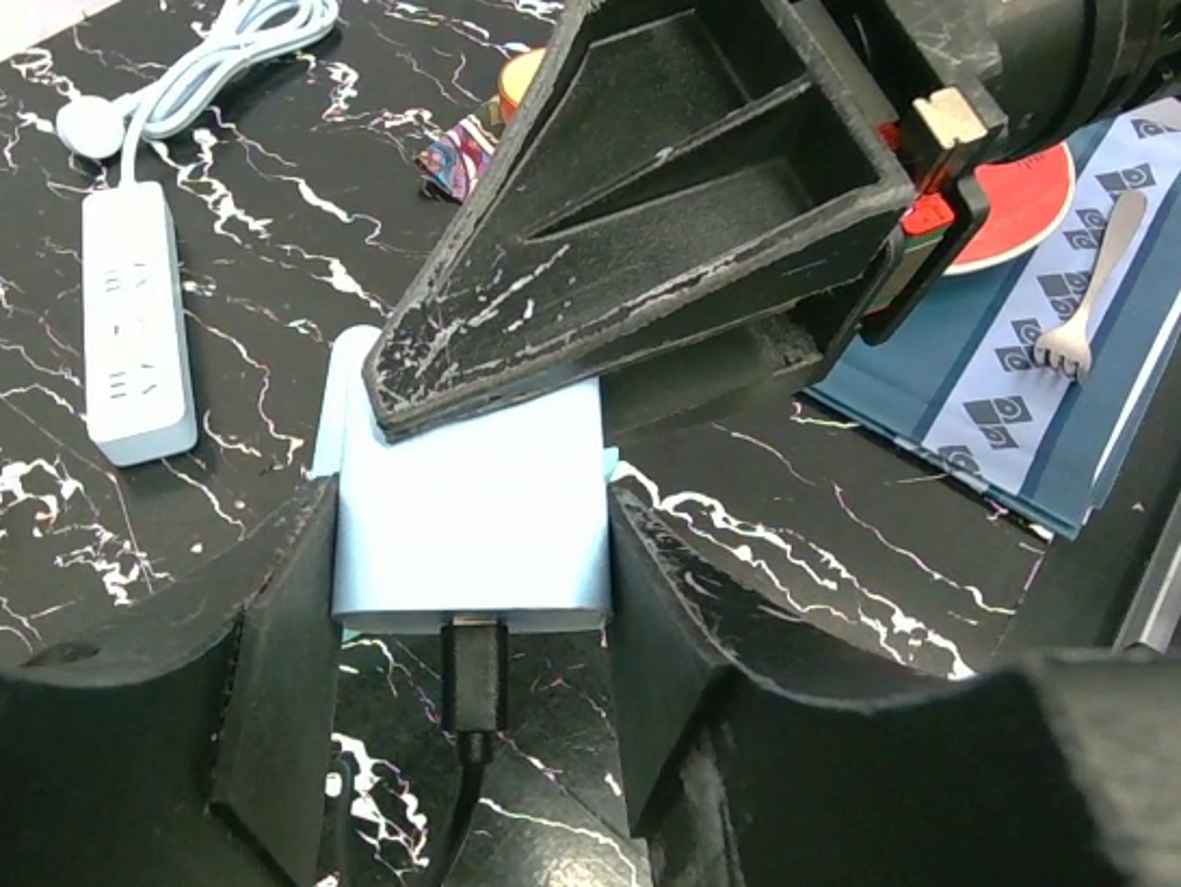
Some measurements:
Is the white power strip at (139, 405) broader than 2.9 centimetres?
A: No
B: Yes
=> B: Yes
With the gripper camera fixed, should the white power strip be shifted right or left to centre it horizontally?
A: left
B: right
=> B: right
